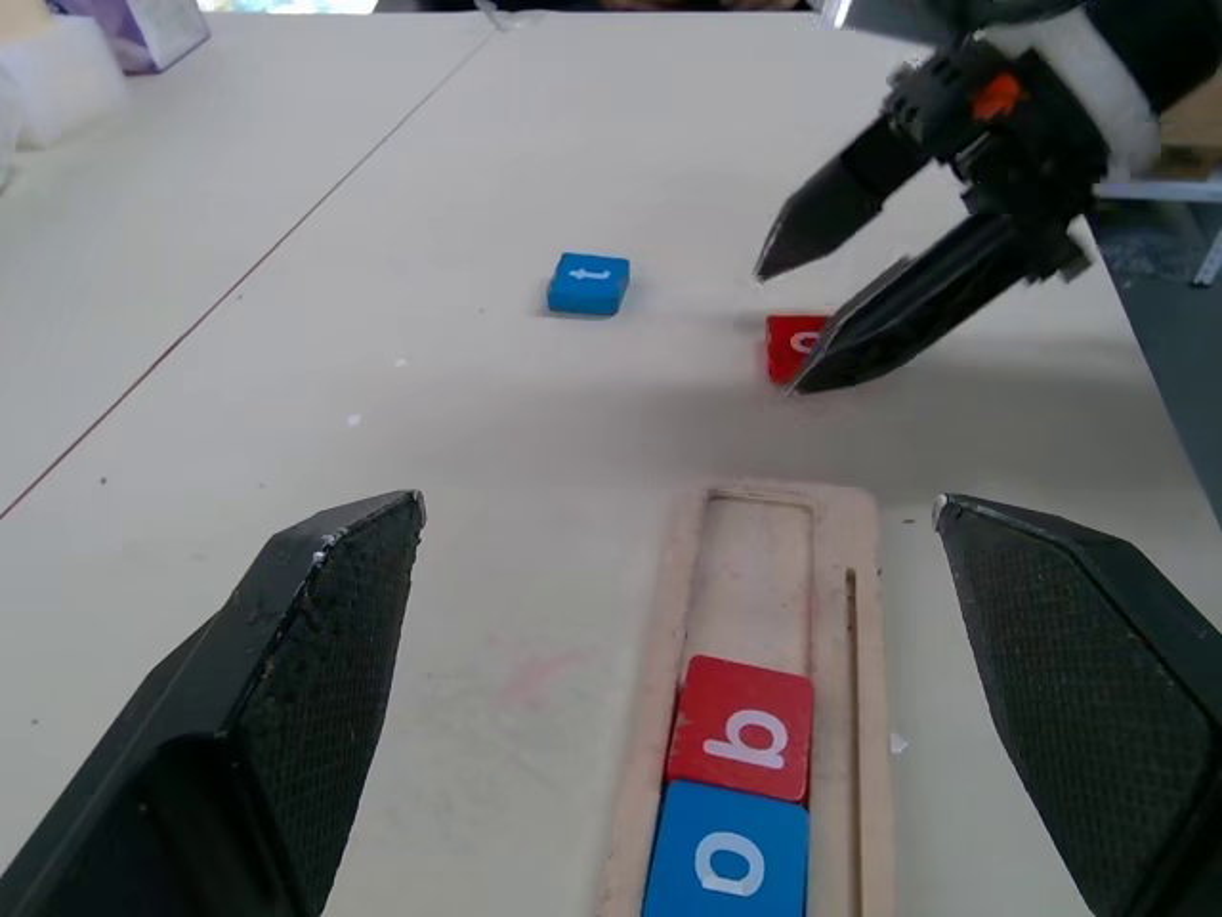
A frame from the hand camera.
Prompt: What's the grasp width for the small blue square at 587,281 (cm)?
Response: The width across the small blue square at 587,281 works out to 3.0 centimeters.

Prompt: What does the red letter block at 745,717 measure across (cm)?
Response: The breadth of the red letter block at 745,717 is about 3.2 centimeters.

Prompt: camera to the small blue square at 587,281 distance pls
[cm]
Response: The small blue square at 587,281 is at a depth of 30.8 centimeters.

